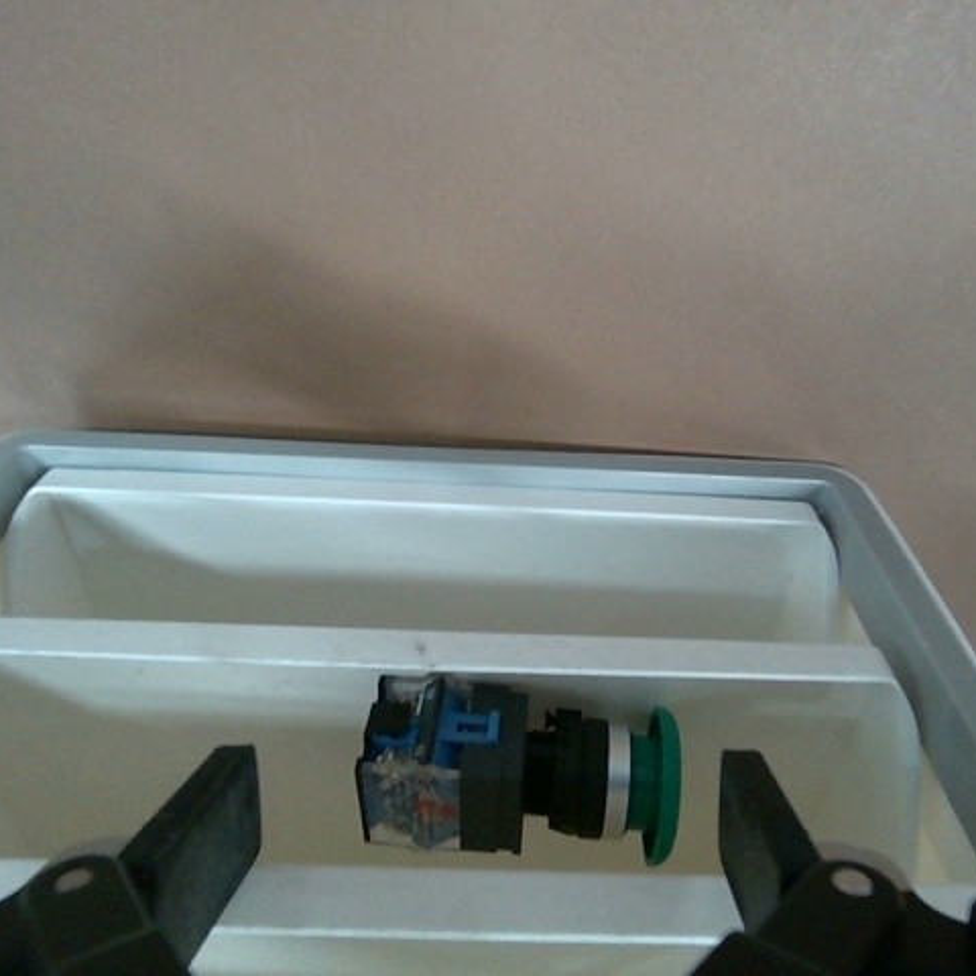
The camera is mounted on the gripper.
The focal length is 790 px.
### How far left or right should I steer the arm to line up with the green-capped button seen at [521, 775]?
0.6cm to the right

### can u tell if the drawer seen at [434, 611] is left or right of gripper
left

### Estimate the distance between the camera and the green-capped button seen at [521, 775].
roughly 18.6cm

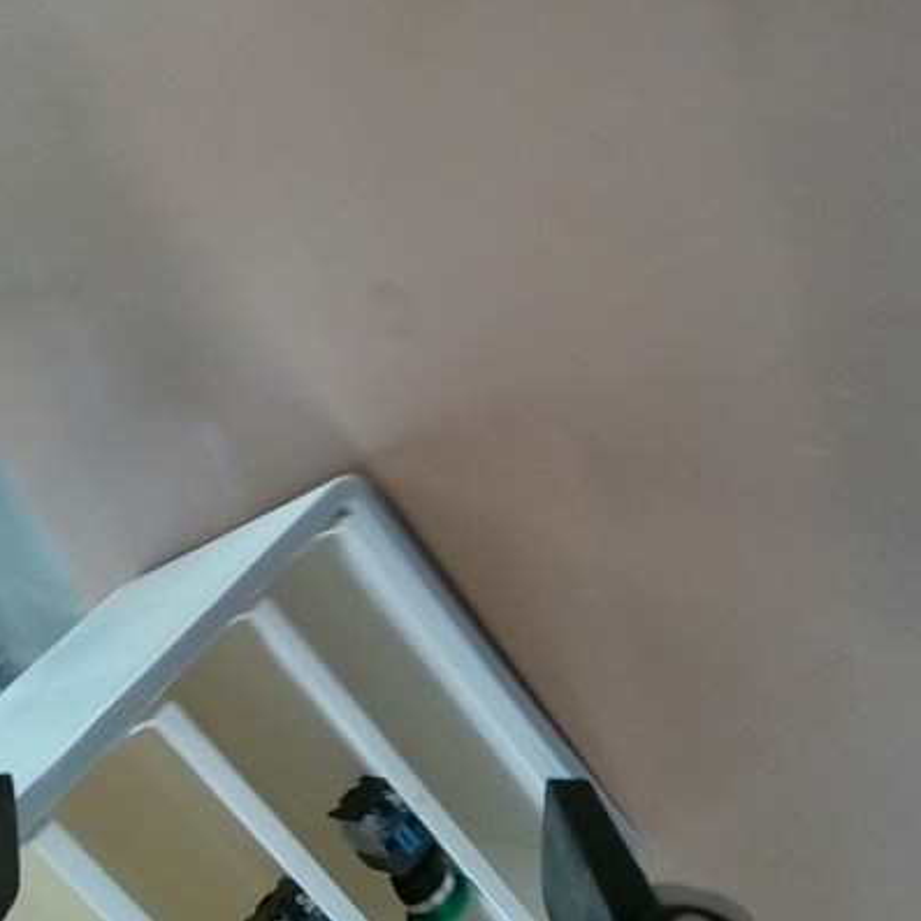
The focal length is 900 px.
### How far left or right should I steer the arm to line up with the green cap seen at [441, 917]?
6.3cm to the right

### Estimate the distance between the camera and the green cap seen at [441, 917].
roughly 44.9cm

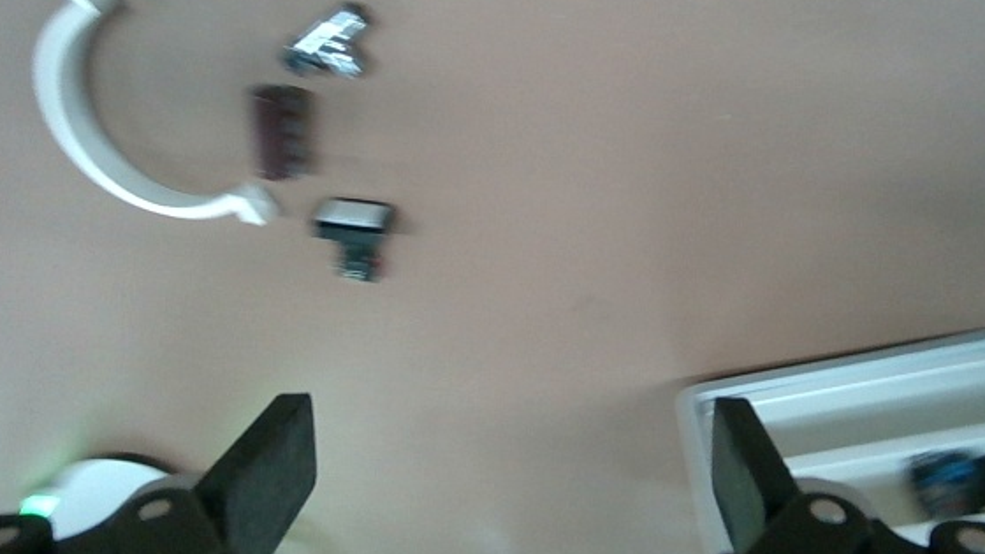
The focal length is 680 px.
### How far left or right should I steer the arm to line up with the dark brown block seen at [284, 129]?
17.2cm to the left

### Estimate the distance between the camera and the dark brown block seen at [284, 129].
roughly 45.4cm

